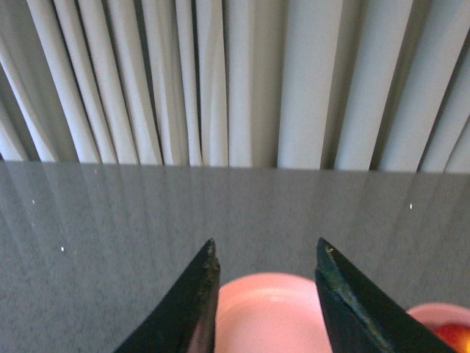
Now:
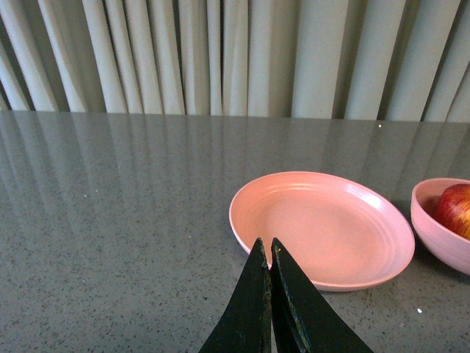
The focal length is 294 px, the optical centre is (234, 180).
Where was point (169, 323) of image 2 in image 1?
out of view
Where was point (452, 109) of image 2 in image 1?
[451, 158]
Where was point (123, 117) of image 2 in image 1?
[96, 168]
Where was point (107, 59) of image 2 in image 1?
[74, 108]
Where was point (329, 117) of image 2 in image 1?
[317, 167]
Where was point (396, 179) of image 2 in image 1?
[386, 265]
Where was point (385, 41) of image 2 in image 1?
[378, 90]
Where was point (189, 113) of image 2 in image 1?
[167, 163]
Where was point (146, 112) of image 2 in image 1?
[120, 162]
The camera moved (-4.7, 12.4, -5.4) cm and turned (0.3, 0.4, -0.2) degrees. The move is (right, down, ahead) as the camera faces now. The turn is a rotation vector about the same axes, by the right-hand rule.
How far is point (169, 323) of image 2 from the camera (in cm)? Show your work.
Match in image 1: out of view, so can't triangulate
Depth ≈ 24.0 cm
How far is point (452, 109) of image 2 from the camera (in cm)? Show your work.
Match in image 1: (451, 158)
Lens distortion: small
Corrected for the turn = (451, 158) rotated by (-0.3, -0.4, 0.2) degrees = (448, 160)
Disparity in y = 160 - 109 = 51 px
Pixels from centre = 160 - 180 = -20 px
Depth = (focal length × move down - pixels from centre × move ahead) / disparity = (294 × 12.4 - (-20) × (-5.4)) / 51 = (3645.6 - 108) / 51 = 3537.6 / 51 = 69.4 cm
